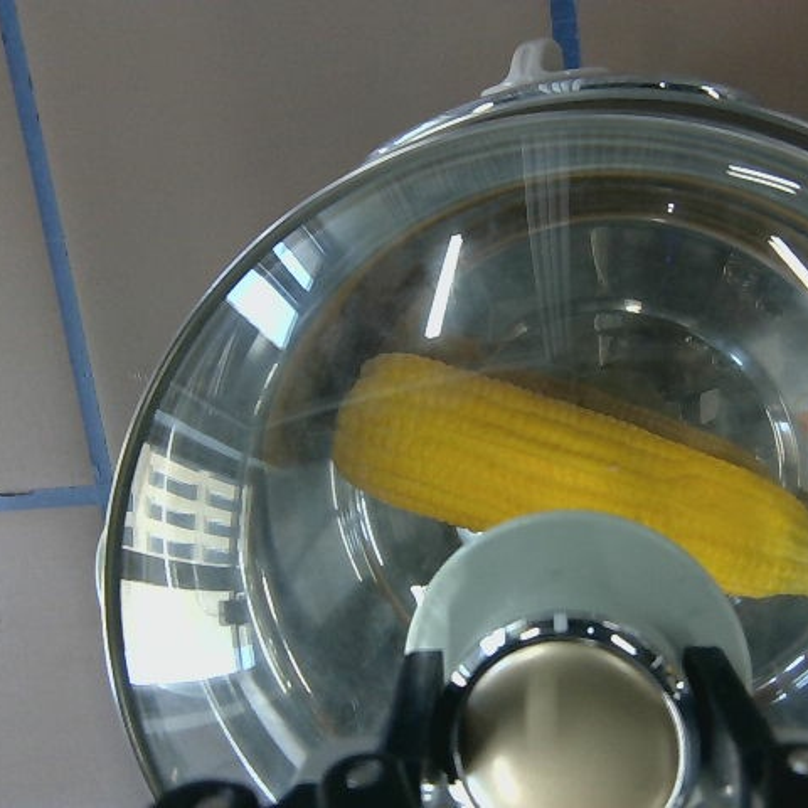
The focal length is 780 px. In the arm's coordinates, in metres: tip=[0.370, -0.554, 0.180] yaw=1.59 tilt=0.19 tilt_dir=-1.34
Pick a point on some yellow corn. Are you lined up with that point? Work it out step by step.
Yellow corn: pixel (457, 446)
Spot straight below the gripper: (562, 691)
Offset right in the image: about -0.041 m
Offset up in the image: about 0.035 m
Image right, in the arm's axes = (cos(yaw), sin(yaw)) = (cos(1.59), sin(1.59)) = (-0.019, 1.000)
Image up, in the arm's axes = (-sin(yaw), cos(yaw)) = (-1.000, -0.019)
Move = offset right * image right + offset up * image up = -0.041 * (-0.019, 1.000) + 0.035 * (-1.000, -0.019) = (-0.034, -0.042) m
Goal = tip + move = (0.370, -0.554) + (-0.034, -0.042) = (0.336, -0.596) m
Distance to move = sqrt((-0.034)^2 + (-0.042)^2) = 0.054 m
Lined up (within 0.02 m)? 0.054 >= 0.02, so no
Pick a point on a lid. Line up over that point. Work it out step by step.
Lid: pixel (561, 243)
Spot straight below the gripper: (562, 691)
Offset right in the image: about -0.009 m
Offset up in the image: about 0.096 m
Image right, in the arm's axes = (cos(yaw), sin(yaw)) = (cos(1.59), sin(1.59)) = (-0.019, 1.000)
Image up, in the arm's axes = (-sin(yaw), cos(yaw)) = (-1.000, -0.019)
Move = offset right * image right + offset up * image up = -0.009 * (-0.019, 1.000) + 0.096 * (-1.000, -0.019) = (-0.096, -0.011) m
Goal = tip + move = (0.370, -0.554) + (-0.096, -0.011) = (0.274, -0.565) m
Distance to move = sqrt((-0.096)^2 + (-0.011)^2) = 0.097 m
Lined up already (within 0.02 m)? 0.097 >= 0.02, so no
